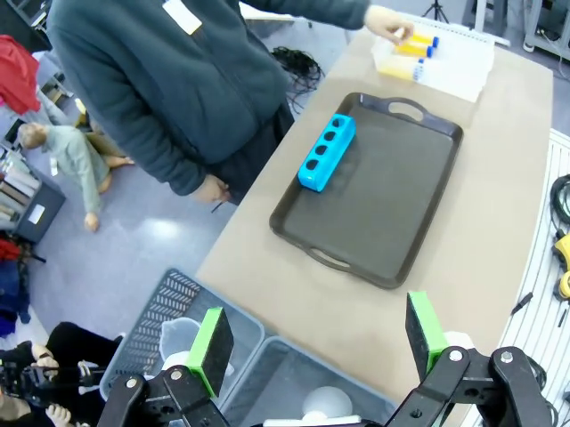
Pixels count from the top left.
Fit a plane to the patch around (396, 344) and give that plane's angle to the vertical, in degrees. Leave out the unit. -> 90
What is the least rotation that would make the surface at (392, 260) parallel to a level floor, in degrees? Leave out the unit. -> 0
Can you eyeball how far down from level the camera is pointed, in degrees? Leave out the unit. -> 62
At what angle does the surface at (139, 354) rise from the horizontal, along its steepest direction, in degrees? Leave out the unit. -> 87
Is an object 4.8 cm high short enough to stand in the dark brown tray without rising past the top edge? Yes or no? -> No.
